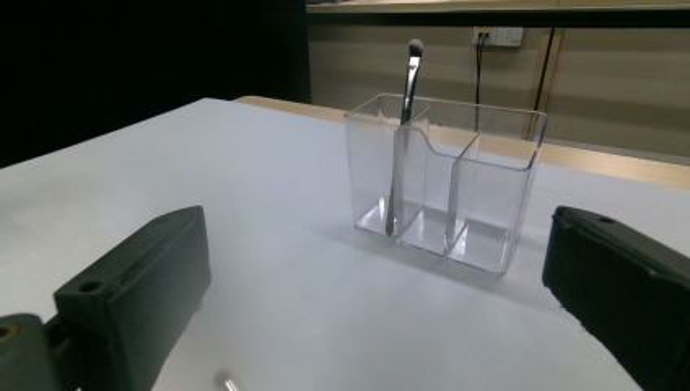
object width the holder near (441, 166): 12.6 centimeters
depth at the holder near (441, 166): 22.9 centimeters
